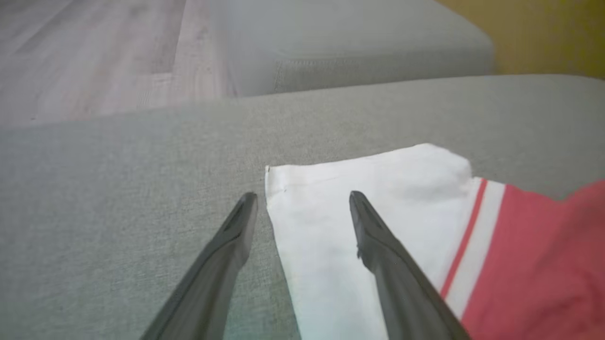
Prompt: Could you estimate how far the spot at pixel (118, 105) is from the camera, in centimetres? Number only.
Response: 76.7

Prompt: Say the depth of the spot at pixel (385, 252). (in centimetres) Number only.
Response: 7.3

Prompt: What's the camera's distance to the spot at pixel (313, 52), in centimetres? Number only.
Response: 37.9

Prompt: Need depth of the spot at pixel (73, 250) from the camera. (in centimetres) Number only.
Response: 12.3

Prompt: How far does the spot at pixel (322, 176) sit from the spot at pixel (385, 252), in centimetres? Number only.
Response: 9.2

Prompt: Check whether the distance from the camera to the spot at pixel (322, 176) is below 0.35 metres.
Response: yes

